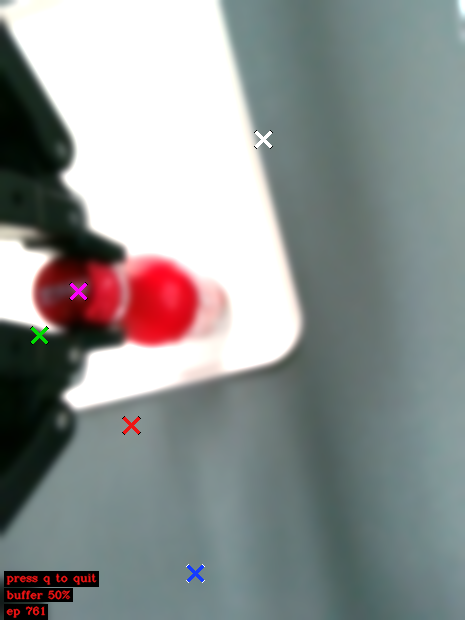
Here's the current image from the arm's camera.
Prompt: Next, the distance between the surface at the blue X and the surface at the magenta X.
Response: ~286 millimetres.

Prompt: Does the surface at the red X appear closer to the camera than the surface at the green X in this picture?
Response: No.

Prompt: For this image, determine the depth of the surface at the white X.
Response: ~316 millimetres.

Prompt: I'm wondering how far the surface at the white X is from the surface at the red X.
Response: ~269 millimetres.

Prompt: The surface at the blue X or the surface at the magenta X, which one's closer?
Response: The surface at the magenta X.

